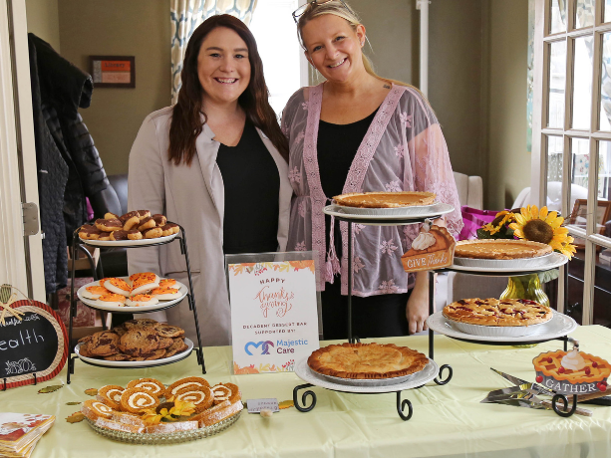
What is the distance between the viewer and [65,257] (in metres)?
2.96

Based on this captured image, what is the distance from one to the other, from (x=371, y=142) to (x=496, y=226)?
40cm

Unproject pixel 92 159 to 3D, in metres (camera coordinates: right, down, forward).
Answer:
(-0.96, -0.31, 3.00)

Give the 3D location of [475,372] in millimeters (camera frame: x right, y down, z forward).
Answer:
(378, 320, 1514)

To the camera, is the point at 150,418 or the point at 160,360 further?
the point at 160,360

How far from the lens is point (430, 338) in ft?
5.00

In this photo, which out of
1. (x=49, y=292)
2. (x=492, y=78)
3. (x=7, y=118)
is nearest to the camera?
(x=7, y=118)

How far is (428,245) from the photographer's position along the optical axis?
4.51 ft

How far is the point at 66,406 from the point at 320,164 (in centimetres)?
93

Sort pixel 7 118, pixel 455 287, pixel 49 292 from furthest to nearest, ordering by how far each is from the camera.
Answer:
pixel 455 287
pixel 49 292
pixel 7 118

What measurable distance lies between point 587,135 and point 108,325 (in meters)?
2.39

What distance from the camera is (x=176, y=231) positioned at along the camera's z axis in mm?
1534

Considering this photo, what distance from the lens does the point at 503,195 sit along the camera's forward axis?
545 cm

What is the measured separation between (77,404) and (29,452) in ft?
0.74

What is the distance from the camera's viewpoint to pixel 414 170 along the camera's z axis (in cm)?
191

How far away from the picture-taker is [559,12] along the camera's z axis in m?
2.92

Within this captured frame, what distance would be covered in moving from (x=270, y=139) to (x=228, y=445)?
102 centimetres

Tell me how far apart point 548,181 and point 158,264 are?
2.03m

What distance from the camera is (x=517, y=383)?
4.70 ft

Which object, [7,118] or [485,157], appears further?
[485,157]

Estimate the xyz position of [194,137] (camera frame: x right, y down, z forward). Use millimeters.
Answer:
(-306, -252, 1849)

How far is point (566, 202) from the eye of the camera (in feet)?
9.73

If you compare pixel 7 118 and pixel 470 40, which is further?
pixel 470 40
